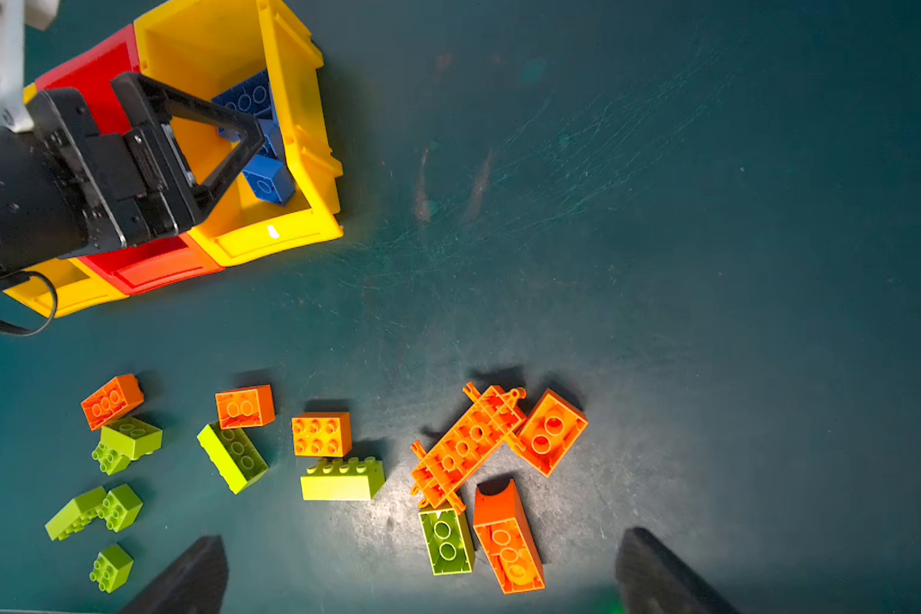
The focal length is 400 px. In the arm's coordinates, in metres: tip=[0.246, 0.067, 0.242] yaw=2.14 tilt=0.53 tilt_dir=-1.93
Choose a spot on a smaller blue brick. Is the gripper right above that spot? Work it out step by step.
Smaller blue brick: at (267, 173)
Where the gripper would land: (502, 380)
Gap right in the image ~ -0.184 m
Gap up in the image ~ 0.154 m
Image right, in the arm's axes = (cos(yaw), sin(yaw)) = (cos(2.14), sin(2.14)) = (-0.539, 0.842)
Image up, in the arm's axes = (-sin(yaw), cos(yaw)) = (-0.842, -0.539)
Move = gap right * image right + gap up * image up = -0.184 * (-0.539, 0.842) + 0.154 * (-0.842, -0.539) = (-0.030, -0.238) m
Goal = tip + move = (0.246, 0.067) + (-0.030, -0.238) = (0.216, -0.171) m
Length of the move = sqrt((-0.030)**2 + (-0.238)**2) = 0.240 m
Lined up (within 0.02 m)? 0.240 >= 0.02, so no
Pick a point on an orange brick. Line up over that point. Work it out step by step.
Orange brick: at (243, 405)
Where the gripper would land: (502, 380)
Gap right in the image ~ -0.230 m
Gap up in the image ~ -0.031 m
Image right, in the arm's axes = (cos(yaw), sin(yaw)) = (cos(2.14), sin(2.14)) = (-0.539, 0.842)
Image up, in the arm's axes = (-sin(yaw), cos(yaw)) = (-0.842, -0.539)
Move = gap right * image right + gap up * image up = -0.230 * (-0.539, 0.842) + (-0.031) * (-0.842, -0.539) = (0.150, -0.177) m
Goal = tip + move = (0.246, 0.067) + (0.150, -0.177) = (0.396, -0.110) m
Length of the move = sqrt(0.150**2 + (-0.177)**2) = 0.232 m
Lined up before the move (within 0.02 m)? 0.232 >= 0.02, so no
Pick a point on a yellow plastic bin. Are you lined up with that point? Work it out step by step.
Yellow plastic bin: at (207, 39)
Where the gripper would land: (502, 380)
Gap right in the image ~ -0.233 m
Gap up in the image ~ 0.258 m
Image right, in the arm's axes = (cos(yaw), sin(yaw)) = (cos(2.14), sin(2.14)) = (-0.539, 0.842)
Image up, in the arm's axes = (-sin(yaw), cos(yaw)) = (-0.842, -0.539)
Move = gap right * image right + gap up * image up = -0.233 * (-0.539, 0.842) + 0.258 * (-0.842, -0.539) = (-0.092, -0.335) m
Goal = tip + move = (0.246, 0.067) + (-0.092, -0.335) = (0.154, -0.268) m
Length of the move = sqrt((-0.092)**2 + (-0.335)**2) = 0.347 m
Lined up (within 0.02 m)? 0.347 >= 0.02, so no
